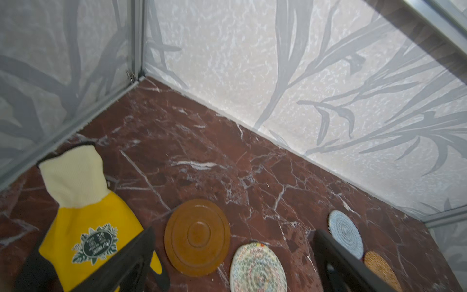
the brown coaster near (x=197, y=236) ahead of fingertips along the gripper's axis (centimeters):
11.8
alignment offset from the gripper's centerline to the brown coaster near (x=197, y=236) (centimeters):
left by 5.7, down by 15.9
